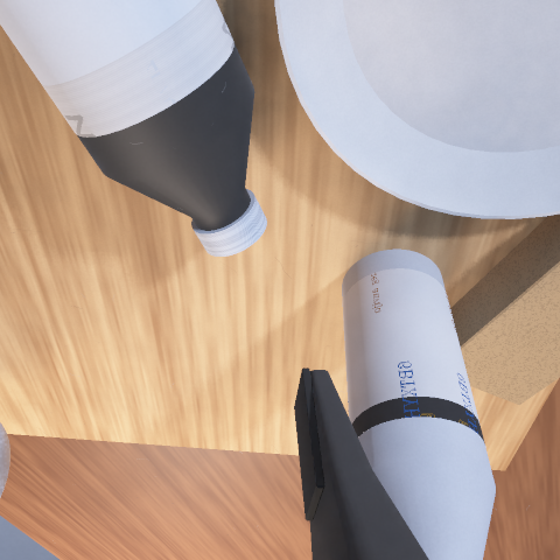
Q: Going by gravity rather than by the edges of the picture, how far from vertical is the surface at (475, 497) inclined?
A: 22°.
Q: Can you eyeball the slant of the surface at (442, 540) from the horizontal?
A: 68°.
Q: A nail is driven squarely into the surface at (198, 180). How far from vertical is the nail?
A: 34°.
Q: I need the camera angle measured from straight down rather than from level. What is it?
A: 42°.
